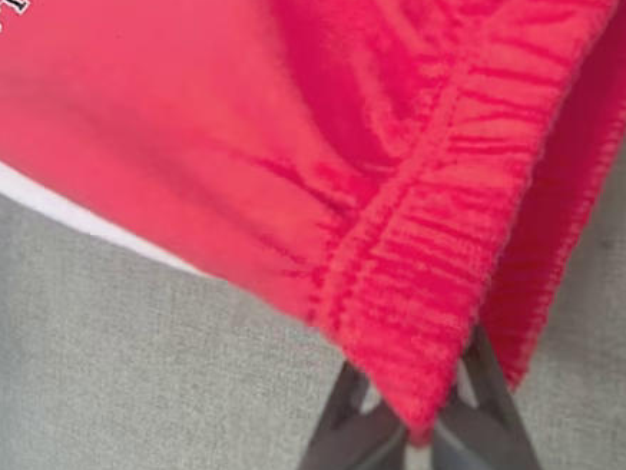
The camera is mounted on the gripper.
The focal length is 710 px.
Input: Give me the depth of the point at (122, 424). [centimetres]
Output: 23.7 cm from the camera.
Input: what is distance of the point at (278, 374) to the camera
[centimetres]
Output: It's 18.9 cm away.
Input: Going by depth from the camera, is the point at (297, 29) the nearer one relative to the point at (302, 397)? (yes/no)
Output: yes
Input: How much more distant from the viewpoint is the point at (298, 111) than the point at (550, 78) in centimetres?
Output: Something like 3.8 cm.
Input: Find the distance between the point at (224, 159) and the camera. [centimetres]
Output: The depth is 15.6 cm.
